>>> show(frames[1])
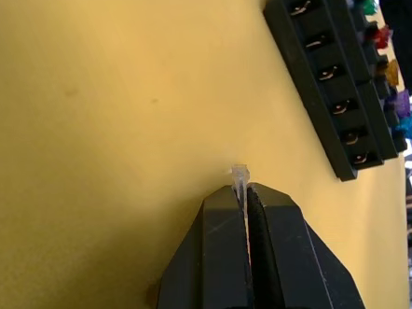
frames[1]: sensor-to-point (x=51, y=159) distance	6.6 centimetres
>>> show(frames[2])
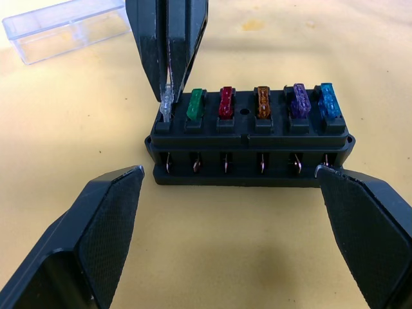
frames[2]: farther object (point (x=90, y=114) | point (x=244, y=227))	Point (x=90, y=114)
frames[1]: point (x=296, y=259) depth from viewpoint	6.4 centimetres
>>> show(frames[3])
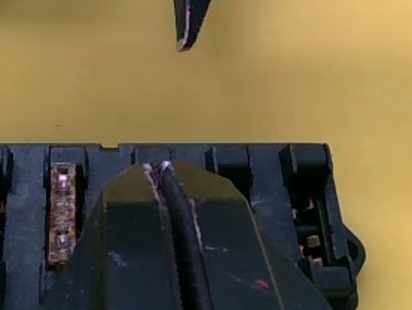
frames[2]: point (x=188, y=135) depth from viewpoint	11.6 centimetres
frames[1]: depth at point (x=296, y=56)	15.9 centimetres
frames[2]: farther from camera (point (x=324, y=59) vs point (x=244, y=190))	Point (x=324, y=59)
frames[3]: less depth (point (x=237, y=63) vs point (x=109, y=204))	Point (x=109, y=204)
